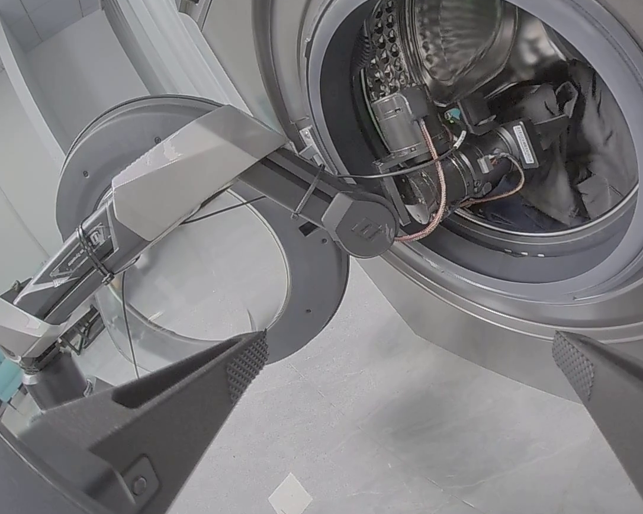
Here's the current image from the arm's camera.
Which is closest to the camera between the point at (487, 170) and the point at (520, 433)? the point at (487, 170)
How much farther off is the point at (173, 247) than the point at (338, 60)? around 0.188 m
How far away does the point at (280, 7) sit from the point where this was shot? around 0.216 m
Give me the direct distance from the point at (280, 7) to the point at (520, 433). around 0.657 m
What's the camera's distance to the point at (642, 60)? around 0.063 m
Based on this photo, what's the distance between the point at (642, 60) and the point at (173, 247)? around 0.498 m
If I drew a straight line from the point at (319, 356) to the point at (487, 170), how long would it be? around 0.704 m
